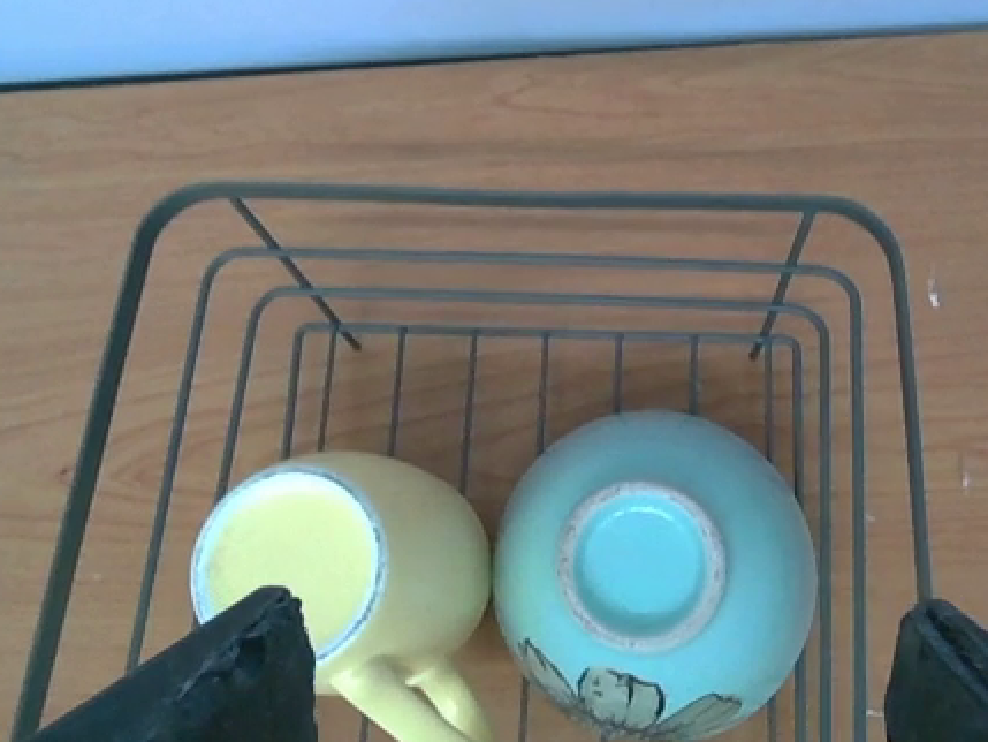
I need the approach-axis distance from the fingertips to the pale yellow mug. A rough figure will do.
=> Approximately 126 millimetres.
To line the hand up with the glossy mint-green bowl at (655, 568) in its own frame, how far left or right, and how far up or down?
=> You'd move 17 millimetres to the right and 128 millimetres down.
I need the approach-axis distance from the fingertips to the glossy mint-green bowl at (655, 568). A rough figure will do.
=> Approximately 147 millimetres.
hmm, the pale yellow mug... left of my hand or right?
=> I'd say left.
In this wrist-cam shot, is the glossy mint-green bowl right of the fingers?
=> Yes
